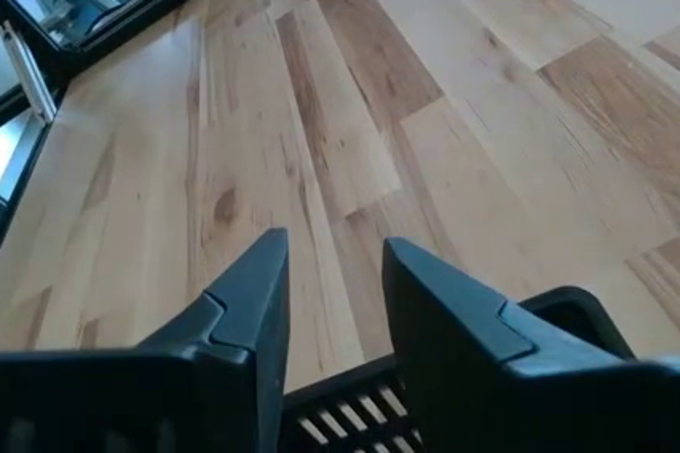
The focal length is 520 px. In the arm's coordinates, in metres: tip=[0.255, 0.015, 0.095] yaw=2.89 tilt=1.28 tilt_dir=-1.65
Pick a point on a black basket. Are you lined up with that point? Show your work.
Black basket: at (345, 413)
Where the gripper would land if lowered straight down: (500, 441)
Error right in the picture ≈ -0.035 m
Error up in the picture ≈ -0.001 m
Picture right, in the arm's axes = (cos(yaw), sin(yaw)) = (cos(2.89), sin(2.89)) = (-0.969, 0.249)
Picture up, in the arm's axes = (-sin(yaw), cos(yaw)) = (-0.249, -0.969)
Move = error right * picture right + error up * picture up = -0.035 * (-0.969, 0.249) + (-0.001) * (-0.249, -0.969) = (0.034, -0.008) m
Target = tip + move = (0.255, 0.015) + (0.034, -0.008) = (0.289, 0.007) m
Length of the move = sqrt(0.034^2 + (-0.008)^2) = 0.035 m
Lined up (within 0.02 m)? 0.035 >= 0.02, so no
